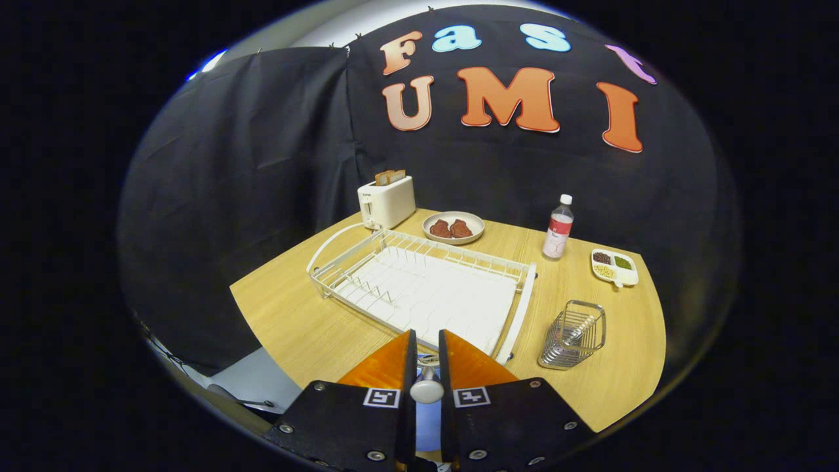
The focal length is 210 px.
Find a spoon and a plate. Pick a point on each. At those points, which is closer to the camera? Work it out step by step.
Spoon: pixel (579, 332), depth: about 25.8 cm
Plate: pixel (478, 227), depth: about 65.8 cm
Comparison: 25.8 < 65.8
Closer: spoon
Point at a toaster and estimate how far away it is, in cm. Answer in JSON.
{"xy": [387, 202], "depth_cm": 61.5}
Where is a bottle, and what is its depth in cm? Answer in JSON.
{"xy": [558, 229], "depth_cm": 44.4}
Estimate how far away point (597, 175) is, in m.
0.482
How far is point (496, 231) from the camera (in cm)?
66.7
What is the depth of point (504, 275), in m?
0.444
